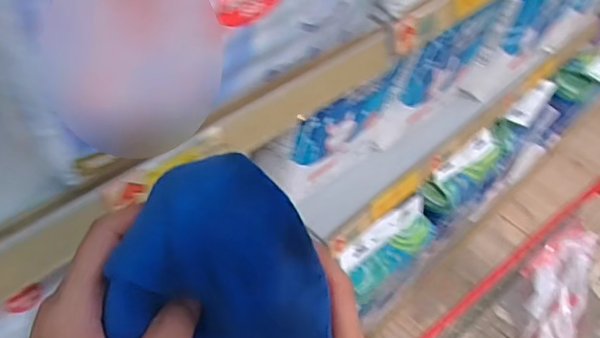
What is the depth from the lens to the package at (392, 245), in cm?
118.0
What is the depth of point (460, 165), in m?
1.219
